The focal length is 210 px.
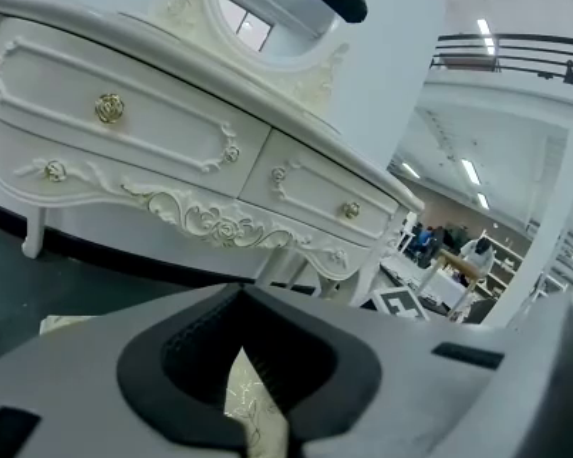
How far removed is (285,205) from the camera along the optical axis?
0.358 meters

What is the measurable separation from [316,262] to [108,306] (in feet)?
2.302

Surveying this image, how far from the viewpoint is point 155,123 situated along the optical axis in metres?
0.194

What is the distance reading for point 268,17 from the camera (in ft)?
1.597

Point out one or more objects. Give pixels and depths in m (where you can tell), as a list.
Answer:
- seat [258, 421]
- white carved dressing table [159, 131]: 0.203 m

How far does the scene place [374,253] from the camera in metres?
0.573

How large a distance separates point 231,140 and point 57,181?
0.229 meters

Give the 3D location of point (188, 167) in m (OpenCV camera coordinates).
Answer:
(-0.125, -0.077, 0.248)

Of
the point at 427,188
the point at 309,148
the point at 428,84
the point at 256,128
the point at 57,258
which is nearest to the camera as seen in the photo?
the point at 256,128

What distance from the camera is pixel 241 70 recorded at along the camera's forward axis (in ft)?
1.409

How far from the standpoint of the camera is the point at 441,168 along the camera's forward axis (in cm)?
551.6

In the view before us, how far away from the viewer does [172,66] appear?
0.535 feet

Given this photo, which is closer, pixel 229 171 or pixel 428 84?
pixel 229 171

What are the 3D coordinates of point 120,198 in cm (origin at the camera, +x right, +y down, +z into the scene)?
(-21.1, -3.1, 22.2)

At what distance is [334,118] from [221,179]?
657 mm

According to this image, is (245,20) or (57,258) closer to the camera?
(245,20)

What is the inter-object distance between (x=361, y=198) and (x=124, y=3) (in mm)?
789

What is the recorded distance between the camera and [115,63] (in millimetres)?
132
